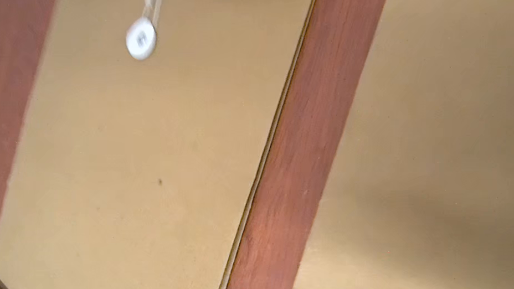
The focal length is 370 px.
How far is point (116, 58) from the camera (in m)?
0.27
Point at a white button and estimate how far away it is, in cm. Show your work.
Position in the image: (142, 31)
Opposite edges: (141, 17), (141, 60)
Apparent span = 60 − 17 = 43 px
True span ≈ 2.9 cm
Distance from the camera = focal length × true span ÷ apparent span = 370 × 2.9 ÷ 43 = 25.0 cm
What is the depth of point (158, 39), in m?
0.25
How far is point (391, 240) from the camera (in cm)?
16.6
